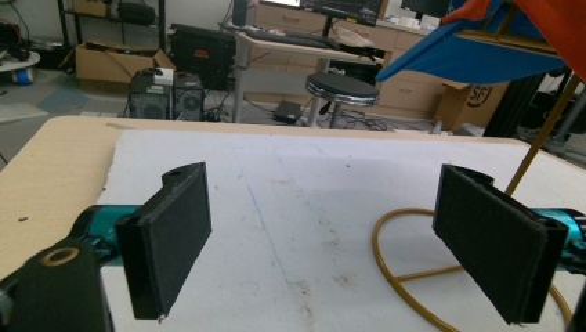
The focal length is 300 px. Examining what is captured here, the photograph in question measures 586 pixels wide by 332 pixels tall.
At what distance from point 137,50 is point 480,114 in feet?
10.125

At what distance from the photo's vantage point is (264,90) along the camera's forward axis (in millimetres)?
2603

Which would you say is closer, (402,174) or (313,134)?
(402,174)

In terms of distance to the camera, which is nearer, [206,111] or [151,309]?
[151,309]

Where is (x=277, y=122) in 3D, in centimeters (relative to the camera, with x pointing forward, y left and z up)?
(238.6, 12.8, 34.7)

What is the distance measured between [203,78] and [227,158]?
260.9 centimetres

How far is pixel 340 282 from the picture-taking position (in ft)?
0.743

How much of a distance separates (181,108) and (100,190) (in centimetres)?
144.8

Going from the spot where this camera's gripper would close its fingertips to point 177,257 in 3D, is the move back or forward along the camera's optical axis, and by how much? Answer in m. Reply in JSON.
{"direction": "back", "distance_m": 0.040}

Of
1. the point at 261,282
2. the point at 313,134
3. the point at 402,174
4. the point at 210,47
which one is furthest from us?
the point at 210,47

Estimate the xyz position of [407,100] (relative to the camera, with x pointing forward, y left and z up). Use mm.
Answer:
(3014, -1145, 663)

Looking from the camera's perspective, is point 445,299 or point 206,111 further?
point 206,111

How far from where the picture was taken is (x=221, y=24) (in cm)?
166.3

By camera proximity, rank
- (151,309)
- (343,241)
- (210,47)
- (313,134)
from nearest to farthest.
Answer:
1. (151,309)
2. (343,241)
3. (313,134)
4. (210,47)

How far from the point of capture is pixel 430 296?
0.757ft

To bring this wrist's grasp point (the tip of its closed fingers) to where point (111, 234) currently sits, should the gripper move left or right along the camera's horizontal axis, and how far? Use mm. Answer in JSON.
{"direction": "left", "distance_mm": 53}

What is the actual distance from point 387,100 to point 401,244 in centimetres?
291.6

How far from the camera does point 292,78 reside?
2.587 metres

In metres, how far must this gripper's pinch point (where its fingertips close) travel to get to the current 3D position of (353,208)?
0.216

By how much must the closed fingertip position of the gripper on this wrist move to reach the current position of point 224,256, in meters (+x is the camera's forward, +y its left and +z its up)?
(0.115, 0.062, -0.062)

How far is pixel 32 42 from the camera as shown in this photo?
2404 mm

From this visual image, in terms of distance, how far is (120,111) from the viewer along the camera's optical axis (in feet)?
6.649

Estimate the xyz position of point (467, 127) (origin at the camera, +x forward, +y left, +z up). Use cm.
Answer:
(274.1, -160.3, 35.1)

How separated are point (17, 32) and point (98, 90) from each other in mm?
784

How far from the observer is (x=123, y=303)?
0.182 metres

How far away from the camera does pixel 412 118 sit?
312.8cm

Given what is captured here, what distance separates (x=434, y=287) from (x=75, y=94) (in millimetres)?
2617
